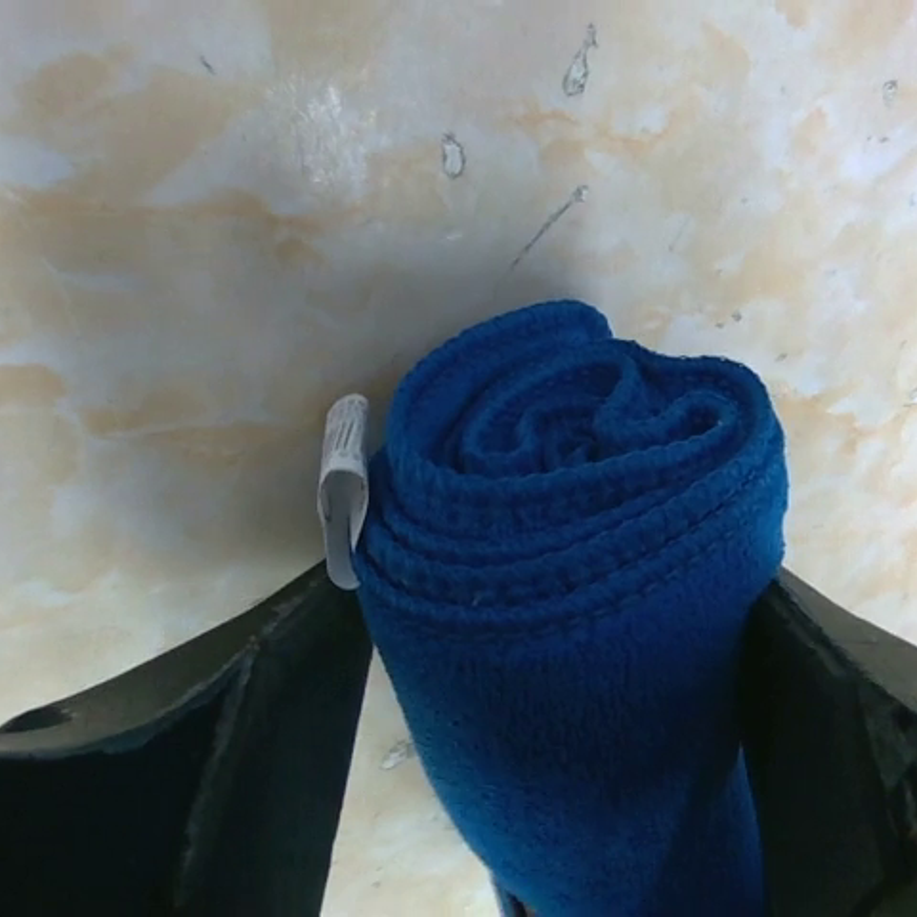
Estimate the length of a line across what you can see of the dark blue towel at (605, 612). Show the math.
Real size ≈ 5.4 cm
Edge pixels: (361, 598), (744, 620)
Size in pixels = √((744 − 361)² + (620 − 598)²) = 384 px
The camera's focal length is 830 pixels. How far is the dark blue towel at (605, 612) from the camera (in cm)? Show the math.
Depth = focal length × real size / size in pixels = 830 × 5.4 / 384 = 11.7 cm
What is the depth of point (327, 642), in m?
0.121
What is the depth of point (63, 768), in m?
0.056
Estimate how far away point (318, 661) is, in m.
0.117
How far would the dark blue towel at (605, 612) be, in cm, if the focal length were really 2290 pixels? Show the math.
Depth = focal length × real size / size in pixels = 2290 × 5.4 / 384 = 32.2 cm
